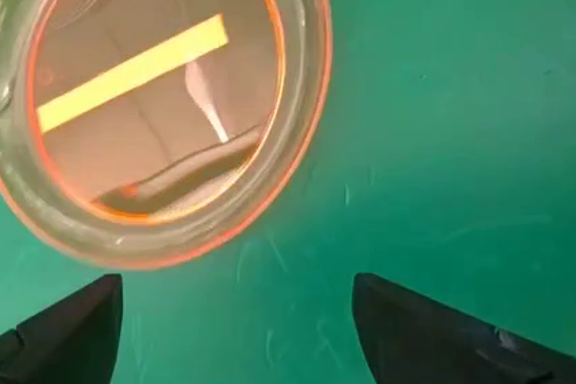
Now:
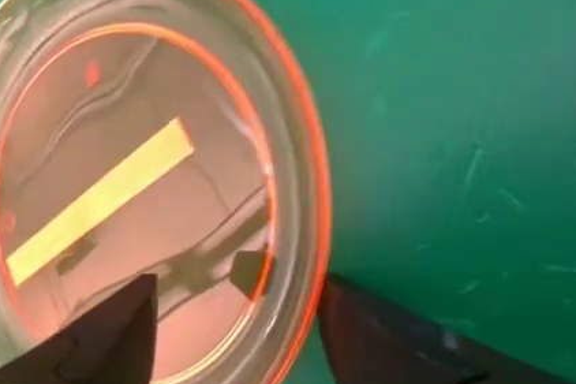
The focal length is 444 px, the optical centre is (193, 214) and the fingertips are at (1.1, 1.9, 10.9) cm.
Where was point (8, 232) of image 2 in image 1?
[43, 85]
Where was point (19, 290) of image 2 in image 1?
[44, 137]
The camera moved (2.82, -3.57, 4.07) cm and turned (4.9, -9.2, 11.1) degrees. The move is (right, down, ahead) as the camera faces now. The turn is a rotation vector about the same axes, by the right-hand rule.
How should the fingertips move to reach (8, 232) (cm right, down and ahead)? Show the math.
Same point in image 1: (43, 85)
Lens distortion: small
Corrected for the turn = (43, 85) rotated by (-4.9, 9.2, -11.1) degrees = (104, 152)
Disparity in x = 104 − 8 = 96 px
Pixels from centre = 104 − 193 = -89 px
Depth = (focal length × move right − pixels from centre × move ahead) / disparity = (444 × 2.82 − (-89) × 4.07) / 96 = (1252.08 − (-362.23)) / 96 = 1614.31 / 96 = 16.8 cm
Right of the camera = (x − centre x) × depth / focal length = (8 − 193) × 16.8 / 444 = -7.0 cm
Down from the camera = (y − centre y) × depth / focal length = (232 − 214) × 16.8 / 444 = 0.7 cm
Offset = (right, down, depth) − fingertips = (-7.0, 0.7, 16.8) − (1.1, 1.9, 10.9) = (-8.1, -1.2, 5.9) cm
Would the fingertips close on that exact spot? no
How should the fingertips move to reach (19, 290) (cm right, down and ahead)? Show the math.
Same point in image 1: (44, 137)
Lens distortion: small
Corrected for the turn = (44, 137) rotated by (-4.9, 9.2, -11.1) degrees = (113, 200)
Disparity in x = 113 − 19 = 94 px
Pixels from centre = 113 − 193 = -80 px
Depth = (focal length × move right − pixels from centre × move ahead) / disparity = (444 × 2.82 − (-80) × 4.07) / 94 = (1252.08 − (-325.6)) / 94 = 1577.68 / 94 = 16.8 cm
Right of the camera = (x − centre x) × depth / focal length = (19 − 193) × 16.8 / 444 = -6.6 cm
Down from the camera = (y − centre y) × depth / focal length = (290 − 214) × 16.8 / 444 = 2.9 cm
Offset = (right, down, depth) − fingertips = (-6.6, 2.9, 16.8) − (1.1, 1.9, 10.9) = (-7.7, 1.0, 5.9) cm
Would the fingertips close on that exact spot? no
